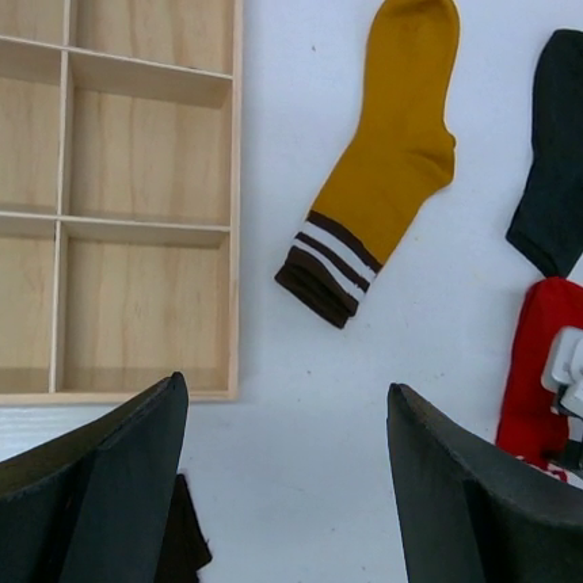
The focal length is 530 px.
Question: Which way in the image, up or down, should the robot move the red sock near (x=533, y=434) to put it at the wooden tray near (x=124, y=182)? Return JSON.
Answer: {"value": "up"}

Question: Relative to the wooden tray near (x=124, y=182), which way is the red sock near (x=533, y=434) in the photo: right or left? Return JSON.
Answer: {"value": "right"}

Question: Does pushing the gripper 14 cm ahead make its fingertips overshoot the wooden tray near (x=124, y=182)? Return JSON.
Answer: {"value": false}

